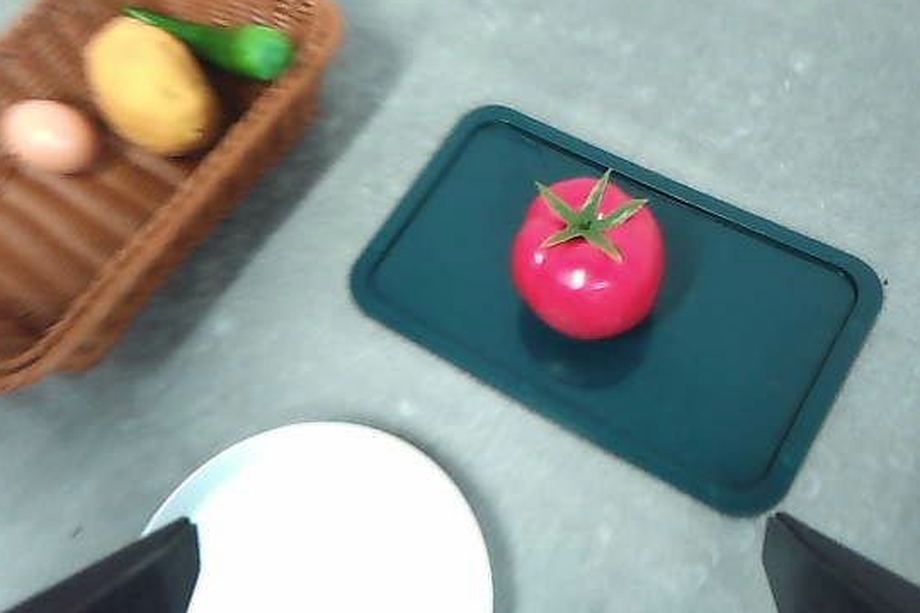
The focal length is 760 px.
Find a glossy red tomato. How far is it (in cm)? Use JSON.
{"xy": [587, 256], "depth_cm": 36.7}
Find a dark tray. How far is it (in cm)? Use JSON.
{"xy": [740, 377], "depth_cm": 40.6}
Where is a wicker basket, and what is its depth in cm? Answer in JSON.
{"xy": [43, 256], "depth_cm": 47.4}
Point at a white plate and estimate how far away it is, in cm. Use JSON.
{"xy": [334, 603], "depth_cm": 38.2}
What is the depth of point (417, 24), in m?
0.53
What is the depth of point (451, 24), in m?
0.52
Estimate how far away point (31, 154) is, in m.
0.46
